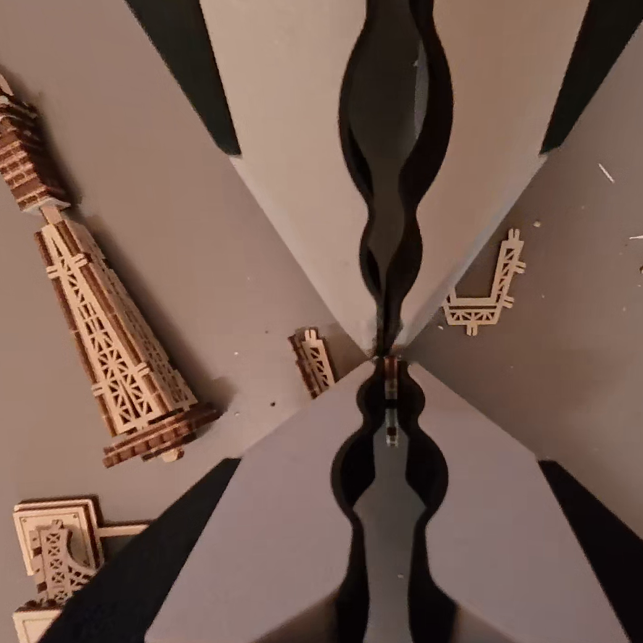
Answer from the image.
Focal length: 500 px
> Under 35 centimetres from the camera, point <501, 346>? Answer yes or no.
Yes.
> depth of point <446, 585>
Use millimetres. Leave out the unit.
64
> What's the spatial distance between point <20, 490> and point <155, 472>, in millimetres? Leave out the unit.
45
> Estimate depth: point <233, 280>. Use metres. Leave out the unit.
0.162
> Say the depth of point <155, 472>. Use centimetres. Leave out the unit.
16.6
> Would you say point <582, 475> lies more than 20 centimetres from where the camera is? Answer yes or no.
No.
